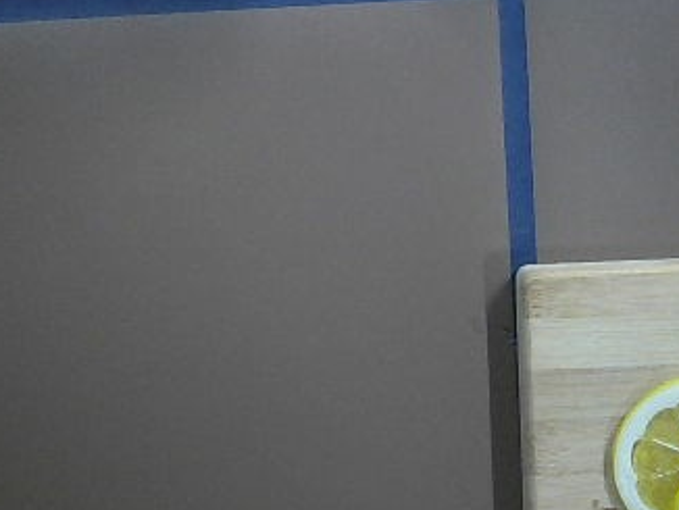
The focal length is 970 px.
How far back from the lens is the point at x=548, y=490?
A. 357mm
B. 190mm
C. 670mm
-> A
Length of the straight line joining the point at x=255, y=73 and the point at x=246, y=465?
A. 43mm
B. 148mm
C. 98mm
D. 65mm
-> B
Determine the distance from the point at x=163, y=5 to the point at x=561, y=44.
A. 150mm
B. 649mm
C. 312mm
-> A
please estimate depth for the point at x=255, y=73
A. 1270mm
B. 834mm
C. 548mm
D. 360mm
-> D
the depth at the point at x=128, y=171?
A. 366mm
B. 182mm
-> A
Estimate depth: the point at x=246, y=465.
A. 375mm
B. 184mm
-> A
